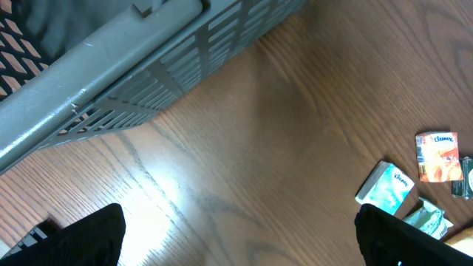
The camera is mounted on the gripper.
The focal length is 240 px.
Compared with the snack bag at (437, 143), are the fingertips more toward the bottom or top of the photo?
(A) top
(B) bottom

(B) bottom

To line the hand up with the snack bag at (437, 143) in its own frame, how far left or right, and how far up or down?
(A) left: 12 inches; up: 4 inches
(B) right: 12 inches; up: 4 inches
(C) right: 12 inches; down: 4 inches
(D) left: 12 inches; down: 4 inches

(C) right: 12 inches; down: 4 inches

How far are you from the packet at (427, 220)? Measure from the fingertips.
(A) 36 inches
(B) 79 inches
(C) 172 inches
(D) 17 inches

(D) 17 inches

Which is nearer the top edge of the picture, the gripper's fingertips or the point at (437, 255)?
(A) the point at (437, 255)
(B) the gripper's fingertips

(B) the gripper's fingertips

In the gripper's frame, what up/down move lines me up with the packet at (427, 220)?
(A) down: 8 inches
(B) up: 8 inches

(A) down: 8 inches

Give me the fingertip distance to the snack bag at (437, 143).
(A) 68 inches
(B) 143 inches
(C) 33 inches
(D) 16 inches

(D) 16 inches

